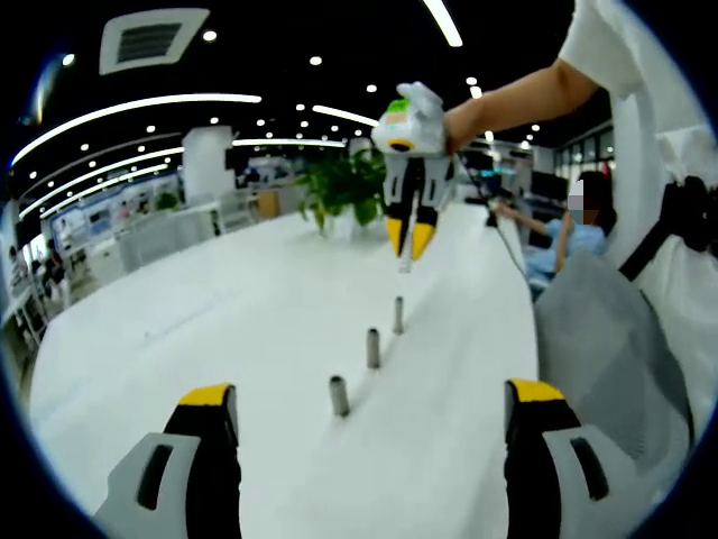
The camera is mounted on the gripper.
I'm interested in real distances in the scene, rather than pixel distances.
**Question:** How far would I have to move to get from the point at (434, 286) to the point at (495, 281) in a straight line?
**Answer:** In the real scene, the point at (434, 286) and the point at (495, 281) are separated by 6.1 inches, point to point.

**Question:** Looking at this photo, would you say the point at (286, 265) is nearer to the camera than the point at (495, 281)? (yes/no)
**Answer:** no

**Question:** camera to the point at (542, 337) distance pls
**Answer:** The distance between the lens and the point at (542, 337) is 12.3 inches.

